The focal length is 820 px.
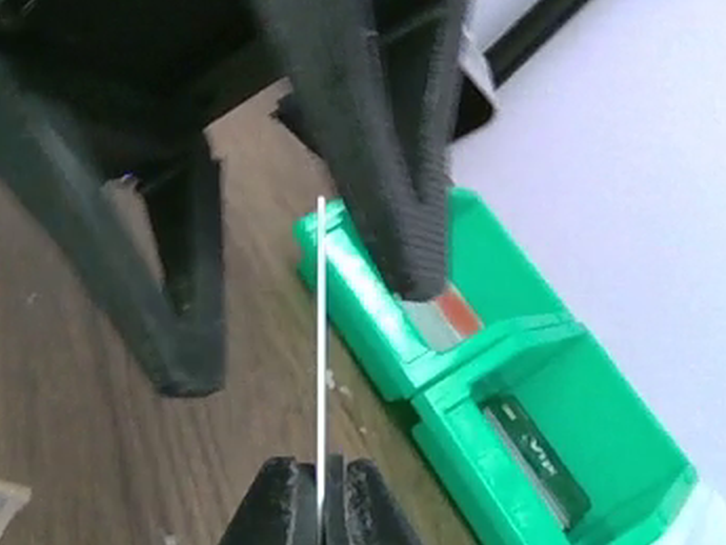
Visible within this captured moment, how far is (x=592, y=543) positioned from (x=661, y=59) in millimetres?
502

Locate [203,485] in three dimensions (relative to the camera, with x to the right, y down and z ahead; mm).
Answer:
(-64, 84, 330)

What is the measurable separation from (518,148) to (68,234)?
0.76m

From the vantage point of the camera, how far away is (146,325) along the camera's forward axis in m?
0.15

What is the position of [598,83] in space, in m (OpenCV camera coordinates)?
(0.235, -0.190, 0.825)

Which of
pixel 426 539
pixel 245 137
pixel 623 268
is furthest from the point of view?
pixel 623 268

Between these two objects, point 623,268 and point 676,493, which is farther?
point 623,268

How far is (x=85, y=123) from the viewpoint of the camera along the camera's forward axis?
16.8 centimetres

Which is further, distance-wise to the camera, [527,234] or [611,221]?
[527,234]

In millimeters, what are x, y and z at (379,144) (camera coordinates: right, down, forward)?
(3, -21, 131)

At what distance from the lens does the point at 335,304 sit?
0.48 m

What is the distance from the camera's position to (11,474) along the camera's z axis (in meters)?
0.27

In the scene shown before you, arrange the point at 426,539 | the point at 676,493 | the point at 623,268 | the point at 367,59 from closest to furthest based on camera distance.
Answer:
the point at 367,59 → the point at 426,539 → the point at 676,493 → the point at 623,268

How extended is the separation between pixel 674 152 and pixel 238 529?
75.3 cm

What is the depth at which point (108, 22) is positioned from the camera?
163mm

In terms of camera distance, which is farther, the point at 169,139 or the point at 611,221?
the point at 611,221

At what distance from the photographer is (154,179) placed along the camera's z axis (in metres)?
0.20

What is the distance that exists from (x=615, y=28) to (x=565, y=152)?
13.5 cm

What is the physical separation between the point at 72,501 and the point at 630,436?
1.284 feet

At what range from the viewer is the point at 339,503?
0.09 meters

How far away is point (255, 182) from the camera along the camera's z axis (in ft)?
1.80

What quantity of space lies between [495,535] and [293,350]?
14.0cm

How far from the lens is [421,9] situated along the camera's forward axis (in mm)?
164
